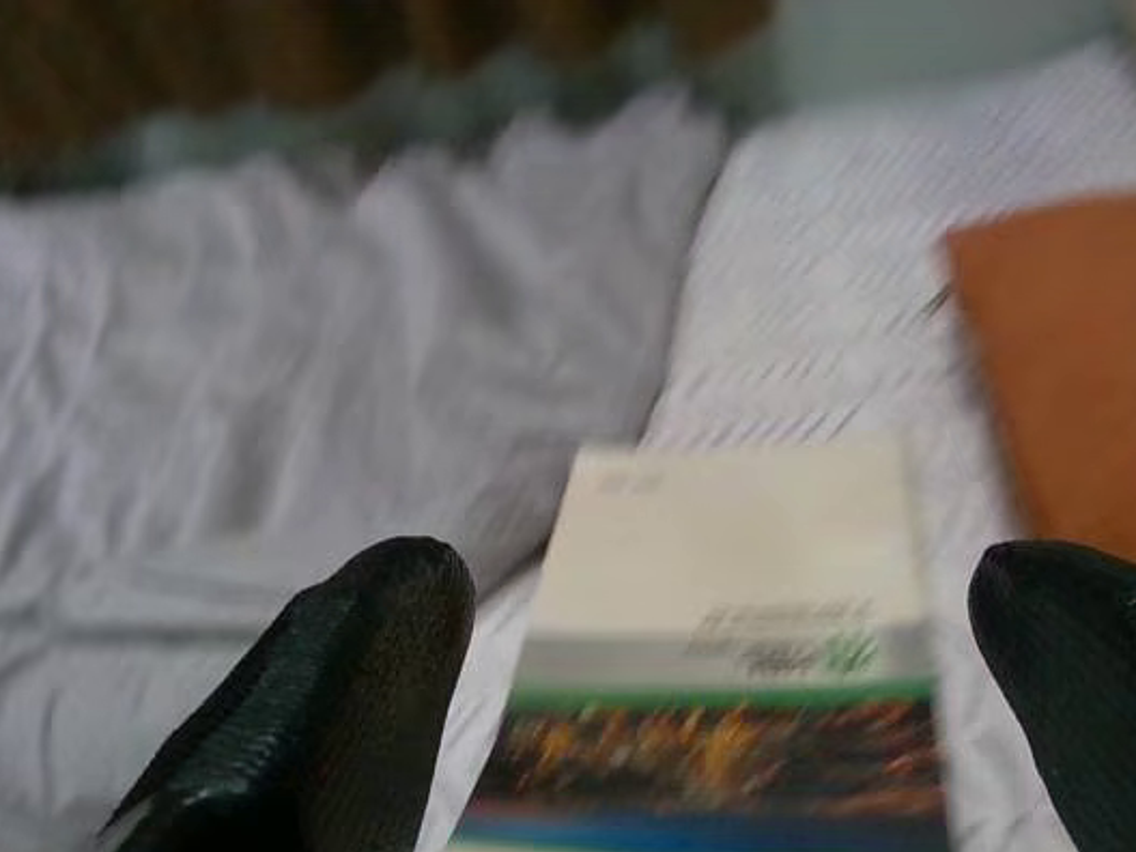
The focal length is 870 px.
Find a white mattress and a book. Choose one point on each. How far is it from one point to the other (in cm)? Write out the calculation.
White mattress: pixel (812, 338), depth ~ 62.6 cm
Book: pixel (717, 747), depth ~ 39.1 cm
Offset across the image ~ 24.4 cm
Depth offset = 62.6 - 39.1 = 23.5 cm
Straight-line distance = sqrt(offset across the image**2 + depth offset**2) = sqrt(24.4**2 + 23.5**2) = 33.9 cm
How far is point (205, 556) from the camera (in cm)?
49.4
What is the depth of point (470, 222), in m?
0.84
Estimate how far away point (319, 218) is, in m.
0.93
